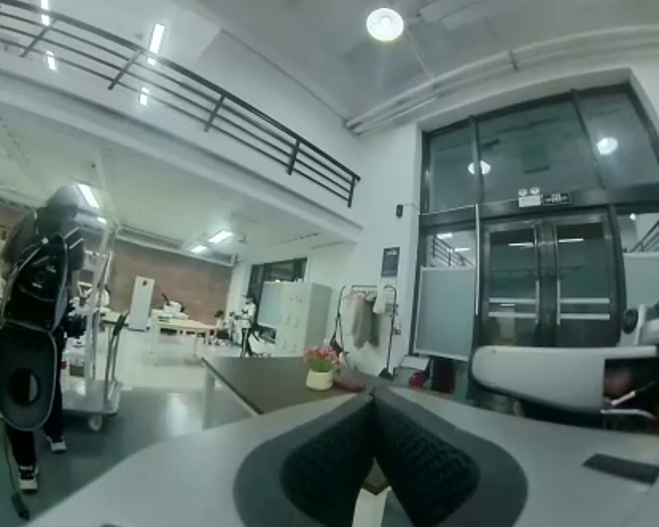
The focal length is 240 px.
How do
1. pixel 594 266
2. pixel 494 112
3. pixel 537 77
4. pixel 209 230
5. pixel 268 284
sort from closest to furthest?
1. pixel 594 266
2. pixel 537 77
3. pixel 494 112
4. pixel 209 230
5. pixel 268 284

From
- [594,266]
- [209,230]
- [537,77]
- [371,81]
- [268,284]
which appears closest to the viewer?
[594,266]

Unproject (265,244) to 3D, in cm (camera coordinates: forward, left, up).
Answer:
(608.8, 161.9, 48.2)

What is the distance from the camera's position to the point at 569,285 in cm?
192.4

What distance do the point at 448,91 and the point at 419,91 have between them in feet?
1.689

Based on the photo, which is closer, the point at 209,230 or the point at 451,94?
the point at 451,94

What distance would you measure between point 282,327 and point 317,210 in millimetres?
2210

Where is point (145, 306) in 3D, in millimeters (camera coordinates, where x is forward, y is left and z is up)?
(5817, 4961, -1073)

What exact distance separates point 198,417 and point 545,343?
13.217ft

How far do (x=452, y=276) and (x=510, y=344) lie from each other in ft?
3.949

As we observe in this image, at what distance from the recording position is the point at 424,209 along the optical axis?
12.187 feet

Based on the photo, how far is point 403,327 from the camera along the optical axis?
10.225 ft

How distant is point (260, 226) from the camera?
481.1cm

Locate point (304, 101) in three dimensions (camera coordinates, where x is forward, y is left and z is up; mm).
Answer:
(3916, 510, 2873)

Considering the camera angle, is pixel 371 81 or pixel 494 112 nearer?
pixel 494 112

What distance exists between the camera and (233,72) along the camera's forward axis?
304.6 centimetres

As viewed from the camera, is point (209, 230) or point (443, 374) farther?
point (209, 230)

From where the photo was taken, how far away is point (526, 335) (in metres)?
2.171

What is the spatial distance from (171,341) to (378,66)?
7588 mm

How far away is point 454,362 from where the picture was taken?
2774 mm

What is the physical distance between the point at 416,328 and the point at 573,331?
6.798 ft

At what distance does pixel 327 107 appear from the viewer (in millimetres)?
4274

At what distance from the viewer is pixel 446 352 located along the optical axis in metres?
2.876
